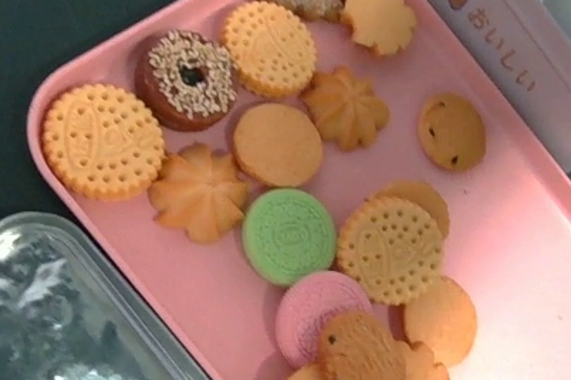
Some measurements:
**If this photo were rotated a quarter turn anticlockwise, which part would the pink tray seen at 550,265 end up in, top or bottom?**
top

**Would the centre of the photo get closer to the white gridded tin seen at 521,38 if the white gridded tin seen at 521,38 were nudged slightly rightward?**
no

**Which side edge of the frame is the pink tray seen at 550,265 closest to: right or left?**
right

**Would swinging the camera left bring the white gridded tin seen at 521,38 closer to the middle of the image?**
no

